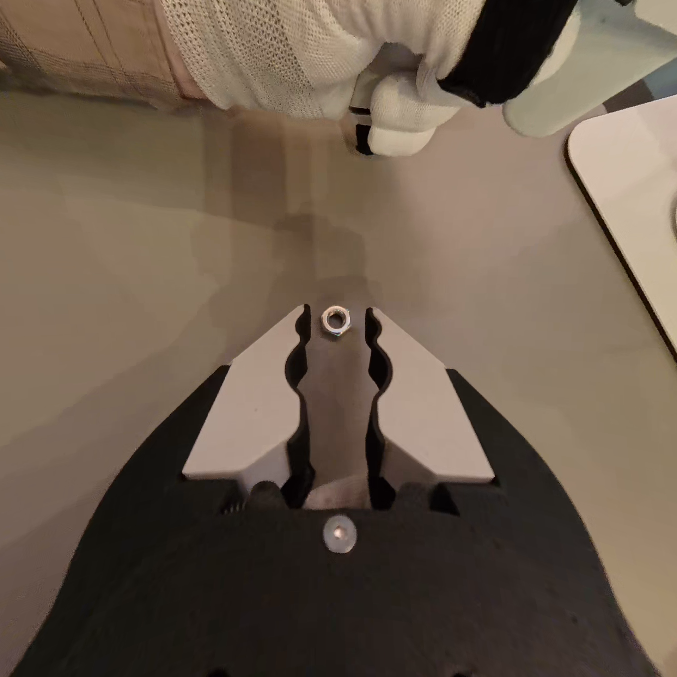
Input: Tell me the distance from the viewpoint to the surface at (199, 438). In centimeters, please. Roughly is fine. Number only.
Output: 7
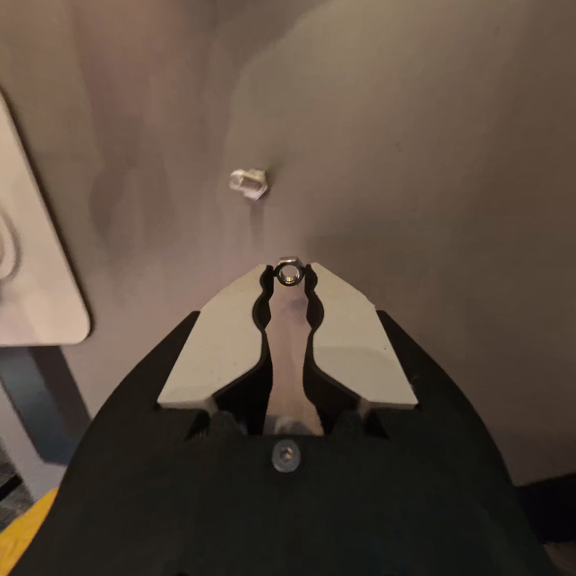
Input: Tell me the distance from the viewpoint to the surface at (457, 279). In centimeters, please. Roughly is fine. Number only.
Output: 16
